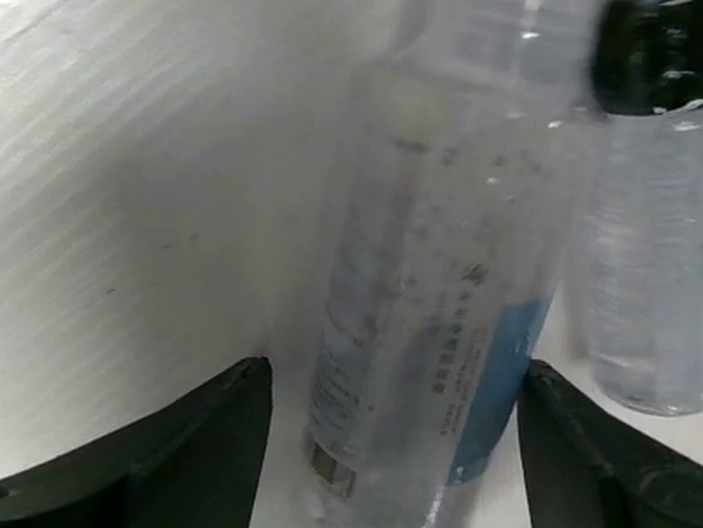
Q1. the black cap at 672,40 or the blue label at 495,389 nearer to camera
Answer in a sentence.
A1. I'd say the black cap.

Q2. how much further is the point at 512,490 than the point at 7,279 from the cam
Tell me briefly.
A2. Roughly 6.2 cm farther from the camera.

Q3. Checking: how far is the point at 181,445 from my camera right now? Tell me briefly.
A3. Estimated at 9.7 cm.

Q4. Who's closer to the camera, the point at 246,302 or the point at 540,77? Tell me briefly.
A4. Should be the point at 540,77.

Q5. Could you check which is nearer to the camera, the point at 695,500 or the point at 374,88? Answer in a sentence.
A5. The point at 695,500 sits closer.

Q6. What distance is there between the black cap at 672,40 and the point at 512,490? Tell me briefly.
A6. About 13.0 cm, straight-line.

